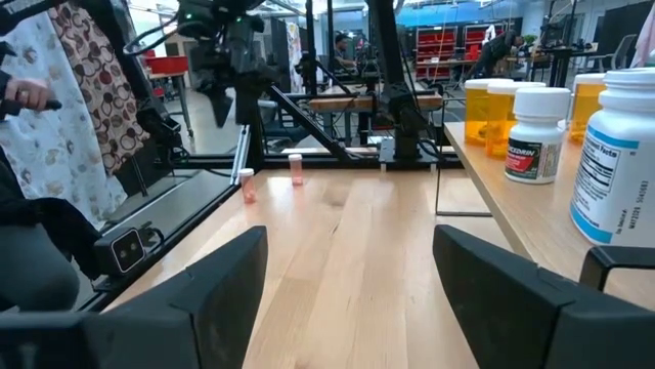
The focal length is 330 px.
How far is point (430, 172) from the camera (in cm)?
72.8
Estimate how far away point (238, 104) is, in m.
0.640
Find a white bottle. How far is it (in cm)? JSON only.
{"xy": [542, 103], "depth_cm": 22.8}
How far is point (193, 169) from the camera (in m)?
0.864
